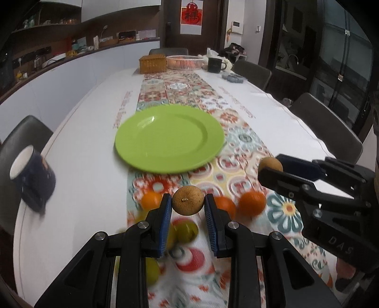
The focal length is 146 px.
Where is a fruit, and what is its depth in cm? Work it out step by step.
Location: (188, 200)
Edges: (172, 200), (203, 200)
Apparent span = 203 - 172 = 31 px
Actual span ≈ 2.5 cm
Distance from the camera = focal length × actual span / apparent span = 146 × 2.5 / 31 = 11.8 cm
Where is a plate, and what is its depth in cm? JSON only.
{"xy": [169, 140], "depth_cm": 28.8}
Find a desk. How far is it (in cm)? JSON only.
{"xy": [94, 151], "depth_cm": 26.4}
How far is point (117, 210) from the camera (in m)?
0.185
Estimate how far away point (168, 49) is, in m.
1.040
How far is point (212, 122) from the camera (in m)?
0.313
